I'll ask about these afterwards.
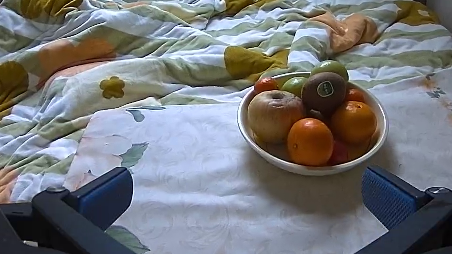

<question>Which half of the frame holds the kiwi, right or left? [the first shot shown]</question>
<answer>right</answer>
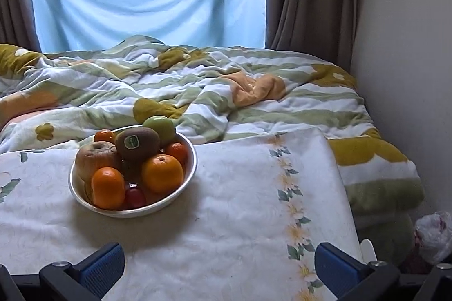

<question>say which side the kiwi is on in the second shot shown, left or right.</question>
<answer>left</answer>
